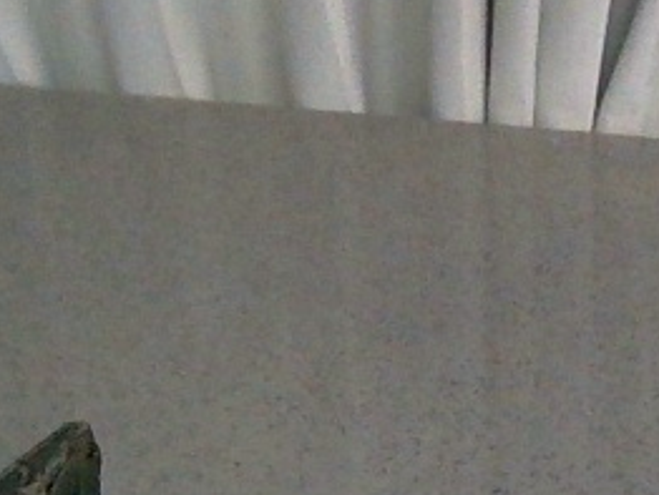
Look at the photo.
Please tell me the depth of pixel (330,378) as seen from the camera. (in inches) around 18.4 in
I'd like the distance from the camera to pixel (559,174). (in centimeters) around 60.7 cm
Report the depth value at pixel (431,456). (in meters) around 0.418 m
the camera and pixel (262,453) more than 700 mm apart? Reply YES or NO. NO
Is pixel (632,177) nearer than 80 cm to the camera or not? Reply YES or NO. YES
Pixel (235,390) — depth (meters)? around 0.464 m
